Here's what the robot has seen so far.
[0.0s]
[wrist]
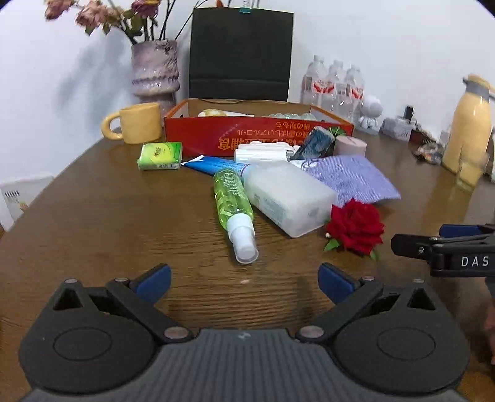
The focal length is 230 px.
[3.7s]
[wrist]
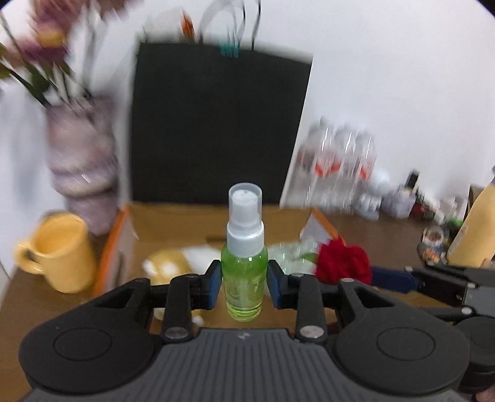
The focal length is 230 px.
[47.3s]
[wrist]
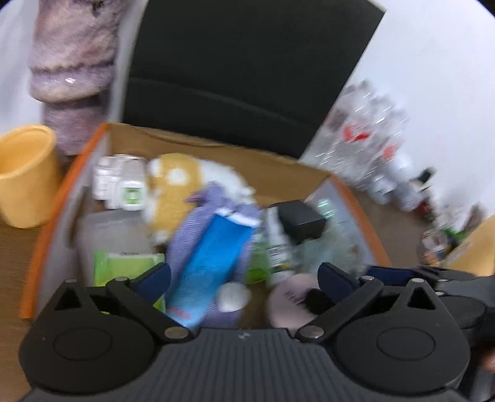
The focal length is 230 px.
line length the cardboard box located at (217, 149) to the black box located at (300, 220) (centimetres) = 13.1
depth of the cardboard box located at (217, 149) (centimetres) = 27.2
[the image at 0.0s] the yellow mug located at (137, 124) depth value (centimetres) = 41.6
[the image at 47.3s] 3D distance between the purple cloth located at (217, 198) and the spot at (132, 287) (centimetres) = 14.5
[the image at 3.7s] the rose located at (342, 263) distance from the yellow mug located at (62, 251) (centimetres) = 30.8
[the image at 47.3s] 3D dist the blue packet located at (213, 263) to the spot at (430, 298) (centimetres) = 16.6
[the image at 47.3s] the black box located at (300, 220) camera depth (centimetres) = 26.7
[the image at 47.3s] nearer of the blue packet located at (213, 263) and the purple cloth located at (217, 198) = blue packet
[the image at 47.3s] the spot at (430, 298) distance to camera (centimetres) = 6.3
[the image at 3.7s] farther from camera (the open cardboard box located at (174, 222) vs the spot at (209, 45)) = open cardboard box located at (174, 222)
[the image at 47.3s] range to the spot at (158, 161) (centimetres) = 21.8
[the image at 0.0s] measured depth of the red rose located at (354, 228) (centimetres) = 19.2
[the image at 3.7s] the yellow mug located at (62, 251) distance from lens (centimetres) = 21.9
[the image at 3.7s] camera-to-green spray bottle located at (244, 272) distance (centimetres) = 12.8
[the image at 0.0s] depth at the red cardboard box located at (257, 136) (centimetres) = 35.6
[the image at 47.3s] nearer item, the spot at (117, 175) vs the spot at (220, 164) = spot at (117, 175)
